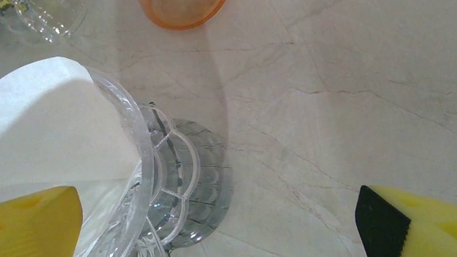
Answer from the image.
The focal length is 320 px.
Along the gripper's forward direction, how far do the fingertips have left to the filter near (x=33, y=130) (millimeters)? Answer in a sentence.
Only counting the approach direction, the filter near (x=33, y=130) is forward of the fingertip plane by 57 mm.
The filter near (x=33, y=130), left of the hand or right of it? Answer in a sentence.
From the hand's current position, the filter near (x=33, y=130) is to the left.
